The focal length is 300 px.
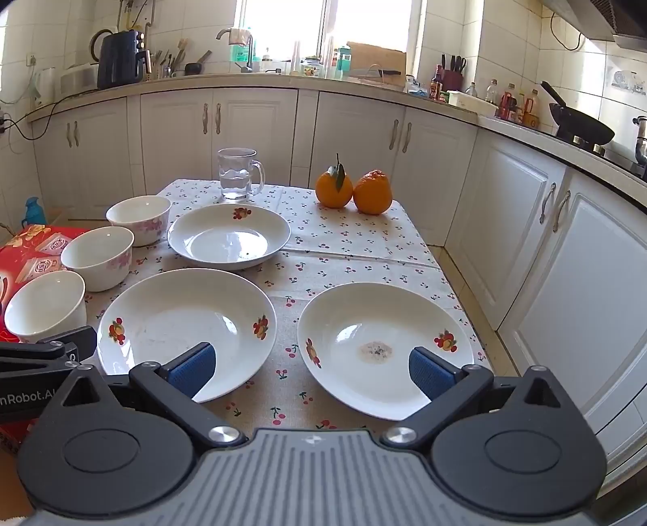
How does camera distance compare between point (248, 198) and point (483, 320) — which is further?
point (483, 320)

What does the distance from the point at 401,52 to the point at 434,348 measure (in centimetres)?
174.6

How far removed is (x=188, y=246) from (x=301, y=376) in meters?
0.270

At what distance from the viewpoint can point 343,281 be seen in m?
0.407

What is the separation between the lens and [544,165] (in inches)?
28.59

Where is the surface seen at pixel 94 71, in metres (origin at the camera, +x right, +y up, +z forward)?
(-1.196, 1.130, 1.008)

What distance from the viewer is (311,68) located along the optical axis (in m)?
1.328

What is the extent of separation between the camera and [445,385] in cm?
9.2

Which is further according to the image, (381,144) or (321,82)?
(381,144)

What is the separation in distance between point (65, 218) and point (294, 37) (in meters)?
1.716

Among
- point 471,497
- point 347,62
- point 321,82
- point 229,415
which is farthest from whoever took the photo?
point 347,62

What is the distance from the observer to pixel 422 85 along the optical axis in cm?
140.8

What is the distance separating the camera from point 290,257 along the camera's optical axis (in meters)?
0.438

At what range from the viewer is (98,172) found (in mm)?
1236

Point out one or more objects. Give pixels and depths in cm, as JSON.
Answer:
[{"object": "cabinets", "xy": [566, 227], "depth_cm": 65.7}]

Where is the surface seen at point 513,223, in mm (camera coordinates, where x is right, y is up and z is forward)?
(738, 200, 923)

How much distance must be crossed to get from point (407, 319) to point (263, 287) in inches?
7.02

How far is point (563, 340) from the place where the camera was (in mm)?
645
